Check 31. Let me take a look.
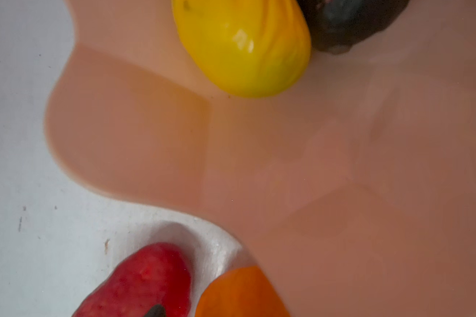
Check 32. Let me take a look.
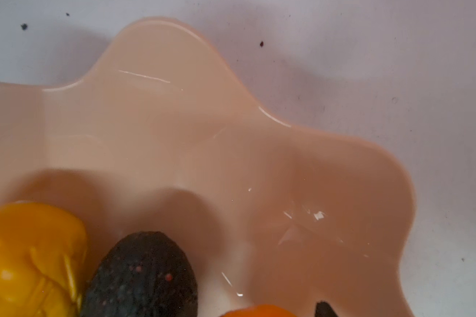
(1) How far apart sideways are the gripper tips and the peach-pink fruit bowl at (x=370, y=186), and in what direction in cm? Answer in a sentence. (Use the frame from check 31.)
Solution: Seen from the wrist camera, the peach-pink fruit bowl at (x=370, y=186) is offset from the fingertips by 4.6cm to the right.
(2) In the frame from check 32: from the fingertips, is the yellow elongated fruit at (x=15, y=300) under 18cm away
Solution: yes
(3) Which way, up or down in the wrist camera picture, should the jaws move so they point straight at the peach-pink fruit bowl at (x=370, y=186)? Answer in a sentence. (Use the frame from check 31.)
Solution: For the fingers to point right at the peach-pink fruit bowl at (x=370, y=186), the wrist-cam view says move up.
